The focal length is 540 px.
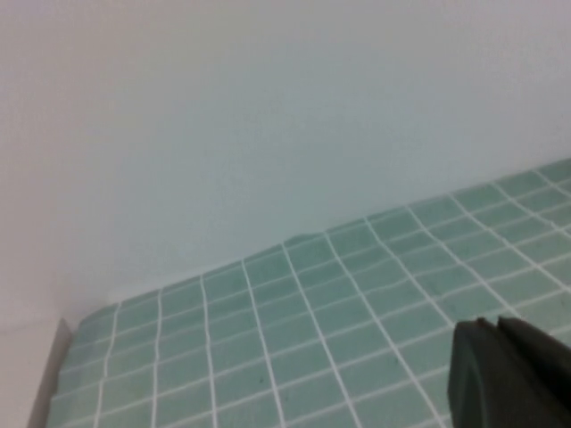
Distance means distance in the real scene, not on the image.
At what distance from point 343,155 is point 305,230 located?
9.3 cm

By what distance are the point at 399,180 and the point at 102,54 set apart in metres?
0.320

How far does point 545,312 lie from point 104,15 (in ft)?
1.361

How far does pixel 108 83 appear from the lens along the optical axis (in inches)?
18.57

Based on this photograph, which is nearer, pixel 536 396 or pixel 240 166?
pixel 536 396

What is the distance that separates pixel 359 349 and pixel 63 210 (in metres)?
0.306

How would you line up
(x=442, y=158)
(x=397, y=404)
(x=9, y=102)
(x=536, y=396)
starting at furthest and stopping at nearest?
(x=442, y=158) → (x=9, y=102) → (x=397, y=404) → (x=536, y=396)

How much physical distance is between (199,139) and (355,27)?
17.7 centimetres

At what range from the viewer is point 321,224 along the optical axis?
23.41 inches

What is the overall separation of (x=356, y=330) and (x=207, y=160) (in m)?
0.217

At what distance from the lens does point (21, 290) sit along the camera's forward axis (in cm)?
54.9

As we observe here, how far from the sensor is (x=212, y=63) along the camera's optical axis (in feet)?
1.584

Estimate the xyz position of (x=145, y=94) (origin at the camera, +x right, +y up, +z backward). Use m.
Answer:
(-0.125, 0.111, -0.483)

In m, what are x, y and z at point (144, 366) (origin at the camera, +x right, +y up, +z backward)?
(-0.123, -0.126, -0.470)

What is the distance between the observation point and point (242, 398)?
0.405 m

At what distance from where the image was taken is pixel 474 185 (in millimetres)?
616

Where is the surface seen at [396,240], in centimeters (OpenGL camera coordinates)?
(11.1, -2.1, -55.3)

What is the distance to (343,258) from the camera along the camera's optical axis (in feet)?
1.794

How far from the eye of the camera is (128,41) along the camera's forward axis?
18.04 inches

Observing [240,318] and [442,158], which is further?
[442,158]

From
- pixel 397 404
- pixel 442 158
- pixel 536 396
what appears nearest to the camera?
pixel 536 396

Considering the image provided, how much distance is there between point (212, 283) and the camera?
56.5 centimetres
